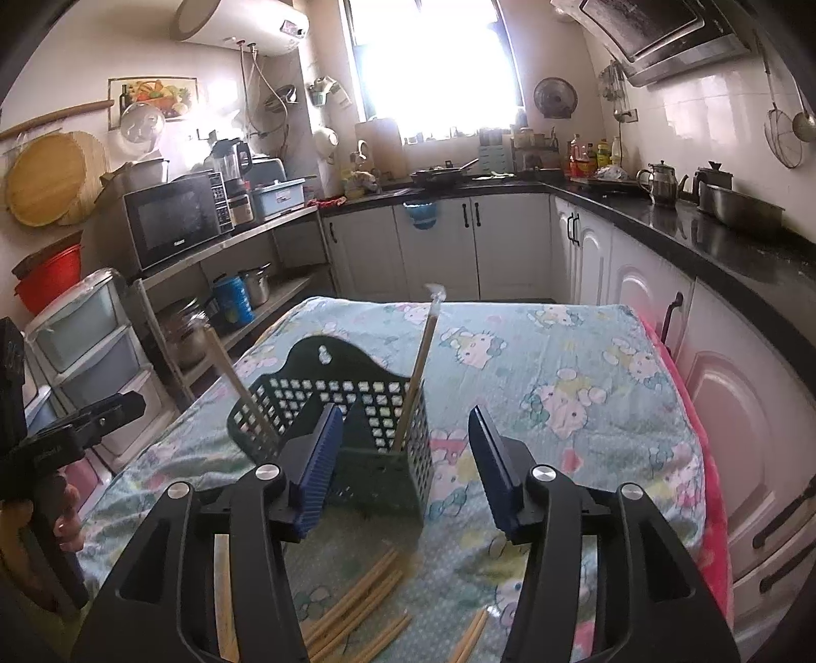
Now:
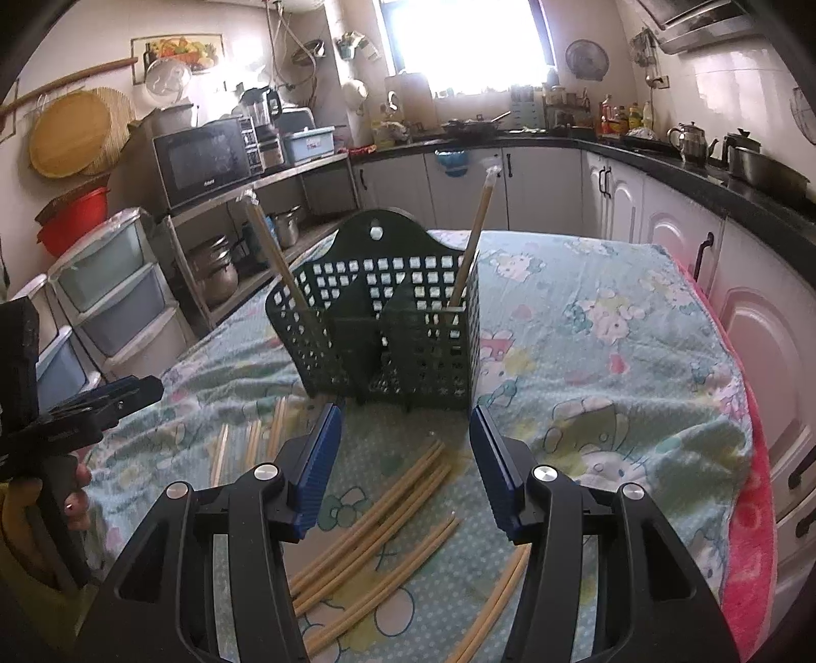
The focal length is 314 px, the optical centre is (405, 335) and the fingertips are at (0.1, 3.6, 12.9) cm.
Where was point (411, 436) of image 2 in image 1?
[368, 542]
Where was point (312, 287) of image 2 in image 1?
[271, 398]
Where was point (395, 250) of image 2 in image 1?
[344, 375]
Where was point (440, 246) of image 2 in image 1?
[386, 373]
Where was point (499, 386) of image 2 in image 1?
[450, 493]
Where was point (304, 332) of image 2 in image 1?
[267, 441]
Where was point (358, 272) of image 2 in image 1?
[312, 390]
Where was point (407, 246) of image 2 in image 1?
[355, 372]
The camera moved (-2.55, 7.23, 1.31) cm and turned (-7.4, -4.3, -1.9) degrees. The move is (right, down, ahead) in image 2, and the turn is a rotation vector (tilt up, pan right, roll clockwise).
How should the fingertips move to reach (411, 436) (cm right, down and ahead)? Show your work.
In image 1: (368, 542)
Lens distortion: too large to triangulate
Estimated depth ≈ 25.4 cm
Right of the camera ≈ 0.5 cm
Down from the camera ≈ 8.5 cm
From the fingertips = (right, down, depth) - fingertips = (0.5, 8.5, 25.4) - (0.1, 3.6, 12.9) = (0.4, 4.9, 12.5) cm
Between the fingers? no
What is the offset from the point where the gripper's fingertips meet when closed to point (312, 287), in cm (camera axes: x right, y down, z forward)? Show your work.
In image 1: (271, 398)
Lens distortion: too large to triangulate
Estimated depth ≈ 30.9 cm
Right of the camera ≈ -9.5 cm
Down from the camera ≈ -5.0 cm
From the fingertips = (right, down, depth) - fingertips = (-9.5, -5.0, 30.9) - (0.1, 3.6, 12.9) = (-9.6, -8.6, 18.0) cm
Between the fingers? no
